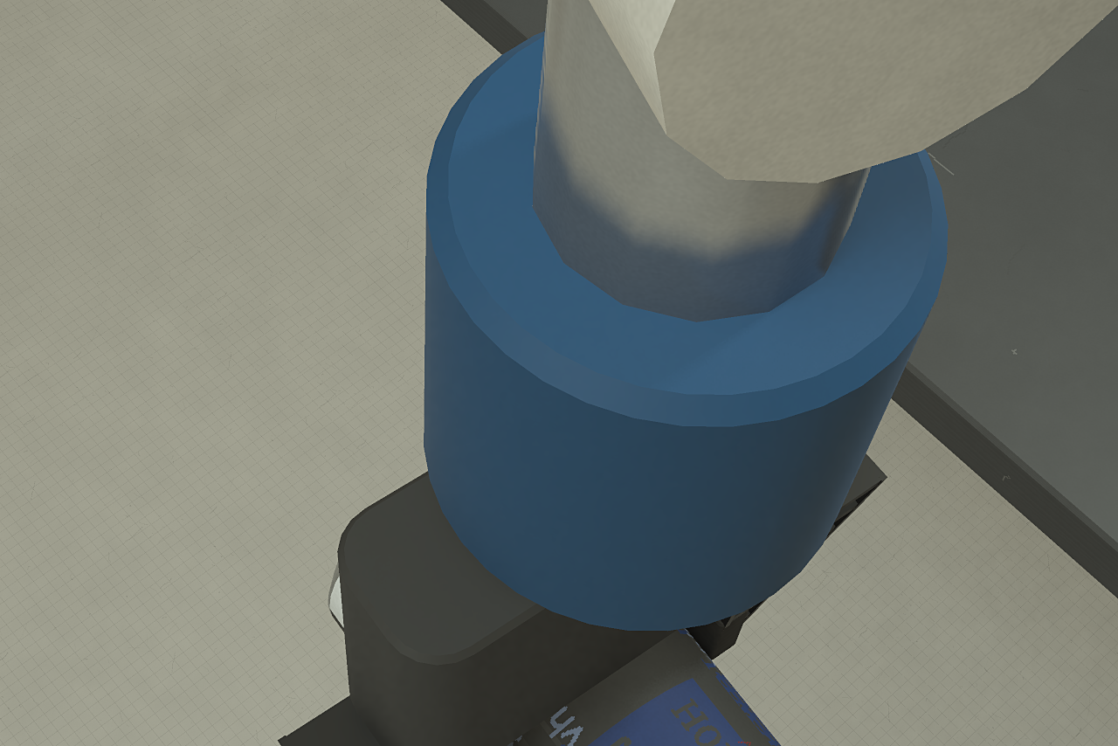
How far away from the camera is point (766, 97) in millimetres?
170

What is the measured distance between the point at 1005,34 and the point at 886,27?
1.7 centimetres

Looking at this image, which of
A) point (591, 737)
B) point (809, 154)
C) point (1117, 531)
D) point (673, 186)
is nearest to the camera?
point (809, 154)

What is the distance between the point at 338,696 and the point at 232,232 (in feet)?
1.749

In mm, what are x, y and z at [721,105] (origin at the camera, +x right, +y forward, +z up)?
(16, 168, 26)

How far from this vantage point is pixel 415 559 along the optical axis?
11.19 inches

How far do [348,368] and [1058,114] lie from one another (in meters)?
1.032

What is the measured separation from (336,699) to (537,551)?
131.9cm

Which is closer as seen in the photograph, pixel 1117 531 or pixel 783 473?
pixel 783 473

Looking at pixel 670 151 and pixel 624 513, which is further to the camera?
pixel 624 513

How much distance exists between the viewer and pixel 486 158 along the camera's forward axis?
239 millimetres

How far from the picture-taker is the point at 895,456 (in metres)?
1.703

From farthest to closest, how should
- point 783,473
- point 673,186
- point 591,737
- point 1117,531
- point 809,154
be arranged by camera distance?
1. point 1117,531
2. point 591,737
3. point 783,473
4. point 673,186
5. point 809,154

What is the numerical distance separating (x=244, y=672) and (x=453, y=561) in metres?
1.315

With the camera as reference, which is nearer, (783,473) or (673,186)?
(673,186)

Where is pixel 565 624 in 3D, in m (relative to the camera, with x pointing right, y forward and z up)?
(0.001, 0.296, -0.043)

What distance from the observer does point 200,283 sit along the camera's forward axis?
1774 mm

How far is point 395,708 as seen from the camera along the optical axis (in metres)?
0.301

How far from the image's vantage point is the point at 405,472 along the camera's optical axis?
166.7 centimetres

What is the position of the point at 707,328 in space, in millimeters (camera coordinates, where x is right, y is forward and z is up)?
(19, 226, 6)

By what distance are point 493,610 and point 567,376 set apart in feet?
0.231

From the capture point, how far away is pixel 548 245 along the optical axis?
0.232 m

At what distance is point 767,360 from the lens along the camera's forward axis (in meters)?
0.224
